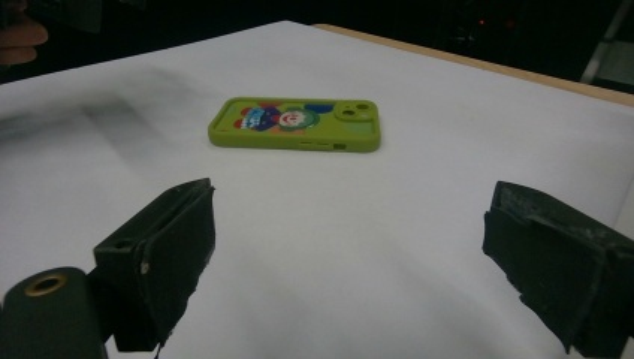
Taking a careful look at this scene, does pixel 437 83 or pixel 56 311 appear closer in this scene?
pixel 56 311

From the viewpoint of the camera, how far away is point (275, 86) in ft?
1.270

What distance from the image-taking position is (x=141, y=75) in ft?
1.393

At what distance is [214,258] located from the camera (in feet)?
0.622

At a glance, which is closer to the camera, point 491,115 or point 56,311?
point 56,311

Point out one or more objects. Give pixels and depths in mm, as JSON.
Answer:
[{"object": "case", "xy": [296, 124], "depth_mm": 291}]

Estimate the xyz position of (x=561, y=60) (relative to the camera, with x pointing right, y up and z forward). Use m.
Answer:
(1.092, 0.526, 1.437)

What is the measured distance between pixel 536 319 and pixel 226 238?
0.564ft

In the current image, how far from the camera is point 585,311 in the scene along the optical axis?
0.202 ft

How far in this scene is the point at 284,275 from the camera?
0.590 feet

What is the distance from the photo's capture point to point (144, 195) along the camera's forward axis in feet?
0.775

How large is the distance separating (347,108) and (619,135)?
244mm

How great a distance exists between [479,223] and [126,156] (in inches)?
10.99

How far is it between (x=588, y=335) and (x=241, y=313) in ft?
0.461

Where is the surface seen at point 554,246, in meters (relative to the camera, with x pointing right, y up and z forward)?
(0.050, -0.014, 0.068)

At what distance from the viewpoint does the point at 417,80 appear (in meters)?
0.394

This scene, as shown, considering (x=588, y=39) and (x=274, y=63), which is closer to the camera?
(x=274, y=63)

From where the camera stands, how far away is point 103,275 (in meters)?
0.060
